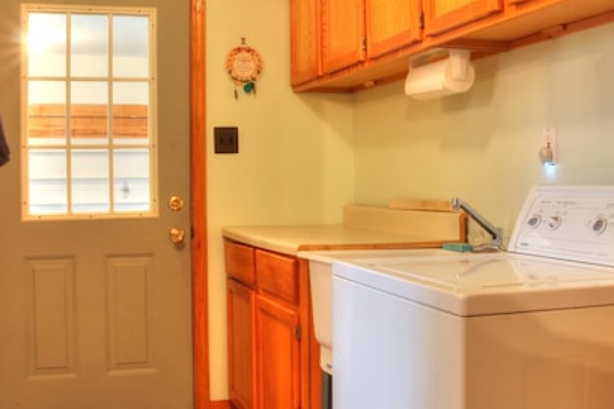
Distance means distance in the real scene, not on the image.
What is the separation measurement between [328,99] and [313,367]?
156 centimetres

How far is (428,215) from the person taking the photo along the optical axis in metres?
2.82

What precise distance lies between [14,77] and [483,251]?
6.91 ft

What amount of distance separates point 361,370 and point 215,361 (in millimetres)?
1755

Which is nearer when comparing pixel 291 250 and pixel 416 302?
pixel 416 302

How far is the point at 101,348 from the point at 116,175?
0.76 m

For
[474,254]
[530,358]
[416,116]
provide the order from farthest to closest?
[416,116], [474,254], [530,358]

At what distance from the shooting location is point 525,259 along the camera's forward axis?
207 centimetres

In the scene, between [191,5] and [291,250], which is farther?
[191,5]

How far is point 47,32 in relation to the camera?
3289 mm

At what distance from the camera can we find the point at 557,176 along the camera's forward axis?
2.22 metres

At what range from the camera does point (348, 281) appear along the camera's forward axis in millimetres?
1953

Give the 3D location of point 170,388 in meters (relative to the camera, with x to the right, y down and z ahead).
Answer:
(-0.61, 0.82, 3.48)

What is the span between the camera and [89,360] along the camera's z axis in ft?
11.1

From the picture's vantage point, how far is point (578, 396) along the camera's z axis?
1.54 m

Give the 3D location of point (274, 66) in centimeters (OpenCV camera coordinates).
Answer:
(-15, -64, 357)

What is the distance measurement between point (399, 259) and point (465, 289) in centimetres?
60

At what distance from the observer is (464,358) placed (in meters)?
1.46

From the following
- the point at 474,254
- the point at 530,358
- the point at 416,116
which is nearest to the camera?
the point at 530,358

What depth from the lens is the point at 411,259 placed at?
2.11 meters

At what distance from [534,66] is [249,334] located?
155cm

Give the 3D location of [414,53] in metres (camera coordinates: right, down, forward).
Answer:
(0.35, -0.49, 2.49)

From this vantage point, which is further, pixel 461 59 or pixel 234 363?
pixel 234 363
